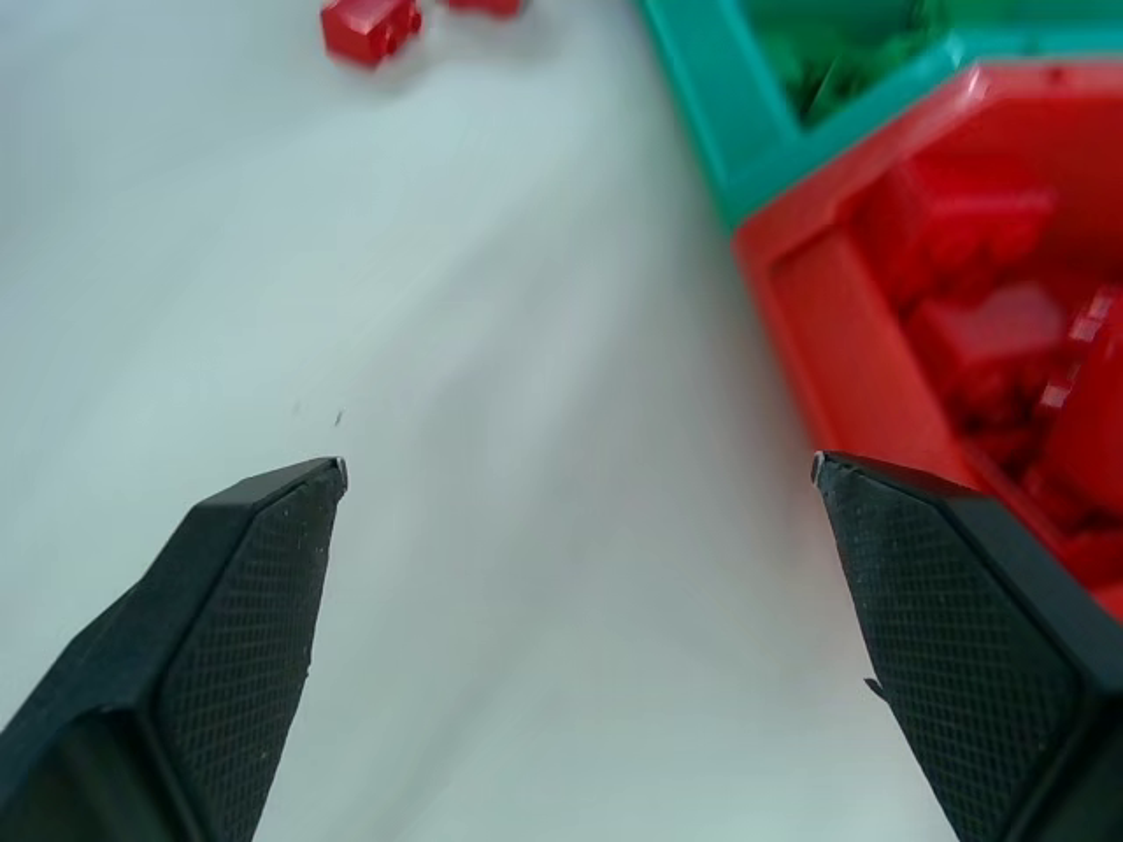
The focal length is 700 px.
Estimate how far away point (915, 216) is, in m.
0.157
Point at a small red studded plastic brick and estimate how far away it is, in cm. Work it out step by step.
Pixel: (364, 30)
Edge pixels: (323, 33), (418, 33)
Size in the image = 418 - 323 = 95 px
Physical size: about 3.3 cm
Distance from the camera = focal length * physical size / size in the image = 700 * 3.3 / 95 = 24.3 cm
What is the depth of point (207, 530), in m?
0.070
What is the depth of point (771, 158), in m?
0.184
